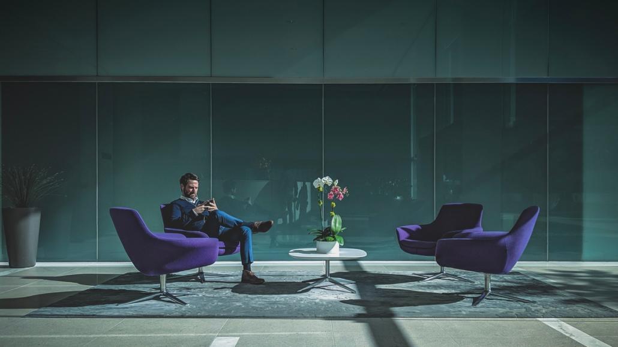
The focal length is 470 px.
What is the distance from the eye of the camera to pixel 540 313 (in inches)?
153

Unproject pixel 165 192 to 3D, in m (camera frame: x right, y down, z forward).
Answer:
(-1.99, 0.27, 6.50)

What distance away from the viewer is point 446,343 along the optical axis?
317 centimetres

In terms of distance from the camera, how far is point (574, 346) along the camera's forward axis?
310 cm

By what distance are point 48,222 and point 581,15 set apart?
7954 mm

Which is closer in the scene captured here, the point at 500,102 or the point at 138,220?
the point at 138,220

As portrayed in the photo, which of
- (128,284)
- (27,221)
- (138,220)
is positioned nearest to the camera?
(138,220)

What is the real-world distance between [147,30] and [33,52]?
5.23 feet

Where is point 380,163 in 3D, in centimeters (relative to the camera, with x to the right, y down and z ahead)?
(99, -13, 654)

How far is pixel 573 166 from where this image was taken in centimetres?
658

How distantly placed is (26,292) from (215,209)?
2.03m

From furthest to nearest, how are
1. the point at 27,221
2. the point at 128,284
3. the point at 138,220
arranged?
the point at 27,221
the point at 128,284
the point at 138,220

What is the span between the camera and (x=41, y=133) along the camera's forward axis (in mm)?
6512

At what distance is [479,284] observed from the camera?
4.96m

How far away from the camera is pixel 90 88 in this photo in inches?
257

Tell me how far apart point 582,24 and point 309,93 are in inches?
155

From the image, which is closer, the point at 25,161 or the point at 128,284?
the point at 128,284

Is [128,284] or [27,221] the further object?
[27,221]

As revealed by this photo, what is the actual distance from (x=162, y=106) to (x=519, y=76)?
501 cm

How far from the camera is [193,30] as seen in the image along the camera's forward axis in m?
6.52

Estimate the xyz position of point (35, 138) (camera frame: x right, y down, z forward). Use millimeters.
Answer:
(-3790, -483, 6508)

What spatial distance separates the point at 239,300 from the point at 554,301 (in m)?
2.88

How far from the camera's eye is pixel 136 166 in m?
6.51
